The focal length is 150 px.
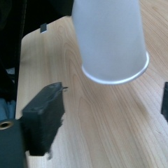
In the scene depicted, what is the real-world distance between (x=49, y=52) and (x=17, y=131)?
0.332 m

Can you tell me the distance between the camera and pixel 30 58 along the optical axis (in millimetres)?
392

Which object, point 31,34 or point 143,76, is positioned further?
point 31,34

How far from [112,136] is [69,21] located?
0.355 m

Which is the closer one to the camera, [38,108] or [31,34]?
[38,108]

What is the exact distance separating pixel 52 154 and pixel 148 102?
15.1cm

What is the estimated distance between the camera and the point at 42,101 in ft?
0.252

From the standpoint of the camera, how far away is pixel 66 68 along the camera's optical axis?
317 mm

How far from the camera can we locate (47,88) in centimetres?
9.2

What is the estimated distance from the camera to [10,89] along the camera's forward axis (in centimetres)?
36.3

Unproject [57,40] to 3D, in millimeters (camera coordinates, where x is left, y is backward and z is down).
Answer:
(68, -401, -113)

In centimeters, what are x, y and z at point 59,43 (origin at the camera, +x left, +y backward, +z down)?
(5.8, -38.5, -10.0)

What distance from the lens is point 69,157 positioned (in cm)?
20.3

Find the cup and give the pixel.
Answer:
(110, 38)

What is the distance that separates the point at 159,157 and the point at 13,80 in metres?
0.364

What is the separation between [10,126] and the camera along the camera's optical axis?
0.222 ft

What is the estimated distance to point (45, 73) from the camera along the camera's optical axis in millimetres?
331

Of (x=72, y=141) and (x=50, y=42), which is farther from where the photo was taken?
(x=50, y=42)
